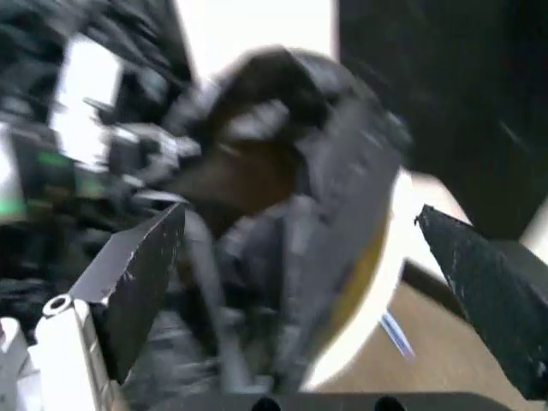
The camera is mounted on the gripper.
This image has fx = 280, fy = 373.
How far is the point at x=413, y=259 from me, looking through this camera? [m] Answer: 0.555 m
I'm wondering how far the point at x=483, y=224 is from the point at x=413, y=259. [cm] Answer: 20.2 cm
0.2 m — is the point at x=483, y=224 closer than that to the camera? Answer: No
